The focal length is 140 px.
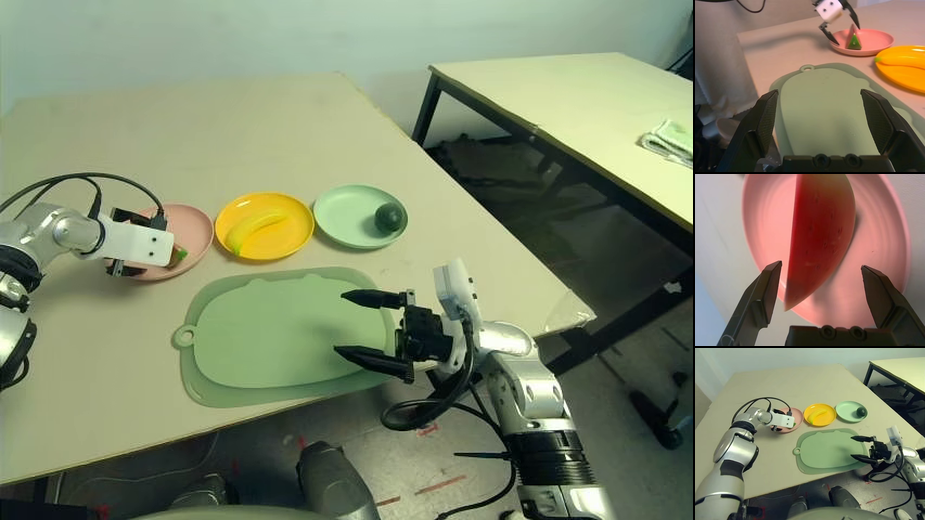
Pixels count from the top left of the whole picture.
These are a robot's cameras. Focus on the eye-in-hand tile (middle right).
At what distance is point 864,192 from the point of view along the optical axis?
114 millimetres

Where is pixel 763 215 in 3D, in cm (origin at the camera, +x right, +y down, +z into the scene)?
(-6.3, -6.2, 19.2)

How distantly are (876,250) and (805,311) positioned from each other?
0.453ft

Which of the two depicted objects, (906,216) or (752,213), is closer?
(906,216)

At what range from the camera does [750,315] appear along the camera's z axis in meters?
0.075

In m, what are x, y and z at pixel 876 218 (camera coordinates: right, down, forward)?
(0.054, -0.035, 0.116)

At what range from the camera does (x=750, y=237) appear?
21.6 centimetres

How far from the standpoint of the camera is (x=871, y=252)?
0.429 ft

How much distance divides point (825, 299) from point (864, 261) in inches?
2.99

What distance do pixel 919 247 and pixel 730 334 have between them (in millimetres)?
132

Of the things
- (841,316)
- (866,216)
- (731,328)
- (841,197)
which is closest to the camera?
(731,328)

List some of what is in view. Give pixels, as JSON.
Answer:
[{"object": "red watermelon wedge", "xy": [819, 235]}]

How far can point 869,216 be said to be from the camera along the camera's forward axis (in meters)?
0.120

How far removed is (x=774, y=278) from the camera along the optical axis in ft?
0.343

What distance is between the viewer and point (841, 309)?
172 millimetres

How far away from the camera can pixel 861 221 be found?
0.412 feet

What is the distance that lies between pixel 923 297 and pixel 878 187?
0.316 feet

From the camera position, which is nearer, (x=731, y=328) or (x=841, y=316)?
(x=731, y=328)
